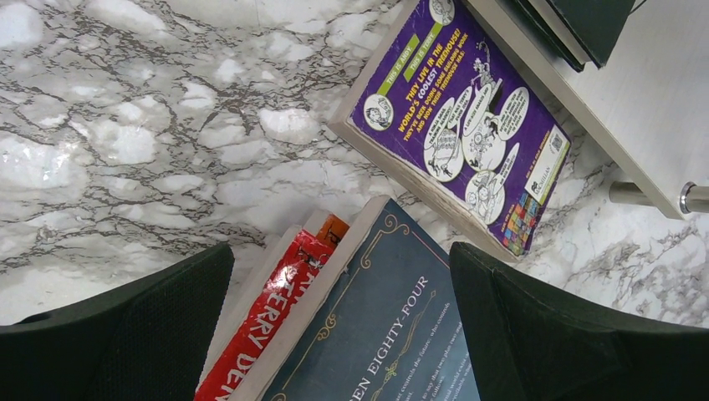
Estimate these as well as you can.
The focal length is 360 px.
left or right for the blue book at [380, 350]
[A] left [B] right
[B] right
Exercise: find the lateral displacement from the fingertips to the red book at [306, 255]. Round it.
Left 0.02 m
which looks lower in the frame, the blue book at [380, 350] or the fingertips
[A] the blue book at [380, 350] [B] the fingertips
[A] the blue book at [380, 350]
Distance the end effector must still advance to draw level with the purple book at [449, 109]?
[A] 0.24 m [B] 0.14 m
[B] 0.14 m
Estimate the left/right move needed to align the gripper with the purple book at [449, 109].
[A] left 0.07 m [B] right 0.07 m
[B] right 0.07 m
